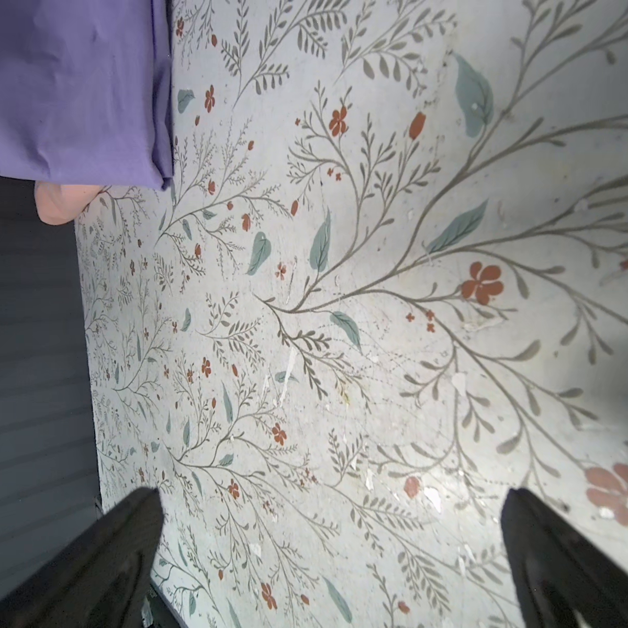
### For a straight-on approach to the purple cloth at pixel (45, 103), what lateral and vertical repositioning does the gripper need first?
Left by 26.1cm, up by 9.8cm.

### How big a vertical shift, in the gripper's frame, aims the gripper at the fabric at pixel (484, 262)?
Up by 4.1cm.

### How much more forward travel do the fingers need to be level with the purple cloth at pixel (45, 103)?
Approximately 31.0cm.

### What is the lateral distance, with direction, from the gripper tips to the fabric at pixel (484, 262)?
Right by 5.9cm.

